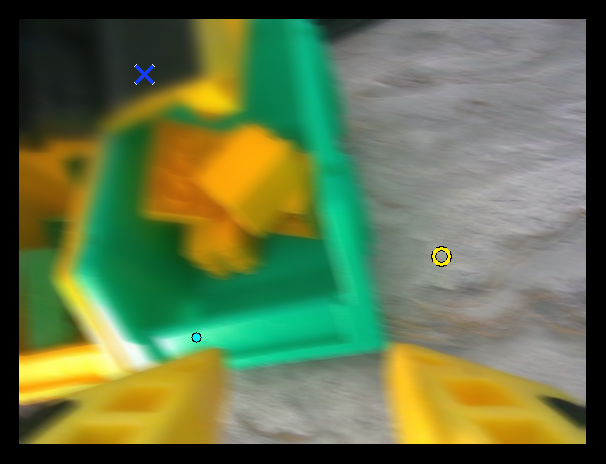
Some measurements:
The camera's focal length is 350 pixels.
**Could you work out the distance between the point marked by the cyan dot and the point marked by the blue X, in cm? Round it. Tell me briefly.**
About 11 cm apart.

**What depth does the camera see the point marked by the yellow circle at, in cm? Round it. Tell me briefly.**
About 18 cm from the camera.

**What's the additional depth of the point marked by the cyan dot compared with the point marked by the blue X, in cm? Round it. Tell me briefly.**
Close to 4 cm.

